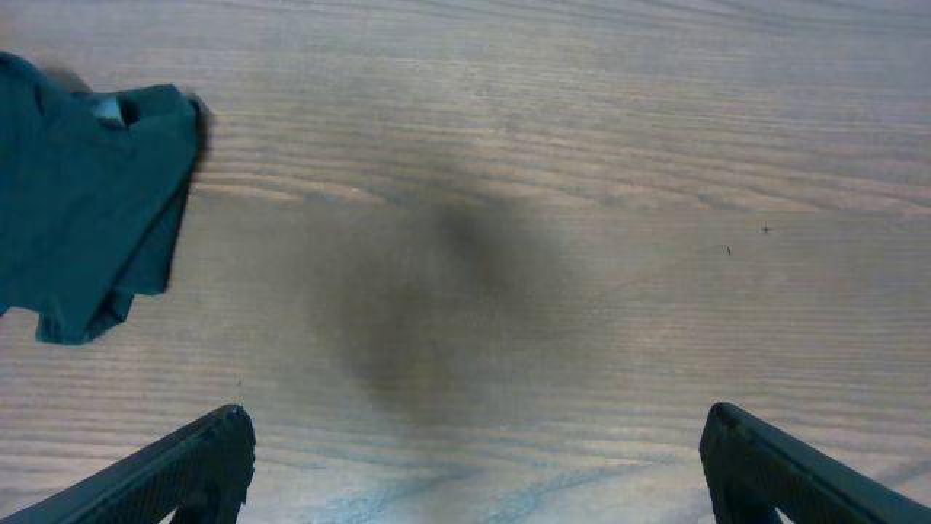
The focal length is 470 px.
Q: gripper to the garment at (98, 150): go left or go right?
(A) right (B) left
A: B
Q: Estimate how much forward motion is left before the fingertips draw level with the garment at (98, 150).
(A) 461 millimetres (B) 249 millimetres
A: B
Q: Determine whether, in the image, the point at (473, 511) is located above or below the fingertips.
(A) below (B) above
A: A
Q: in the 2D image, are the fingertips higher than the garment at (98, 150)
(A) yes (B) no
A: B
